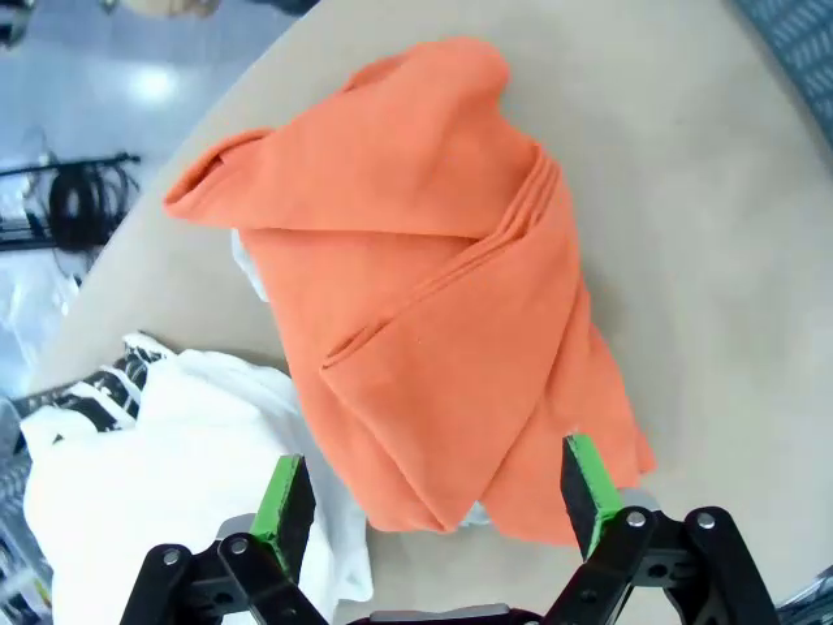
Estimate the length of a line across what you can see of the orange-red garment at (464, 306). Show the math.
True size ~ 15.7 cm
Opposite edges: (300, 393), (578, 246)
Size in pixels = sqrt((578 - 300)**2 + (393 - 246)**2) = 314 px
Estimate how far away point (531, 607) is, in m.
0.315
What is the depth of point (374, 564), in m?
0.341
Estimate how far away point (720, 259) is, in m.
0.235
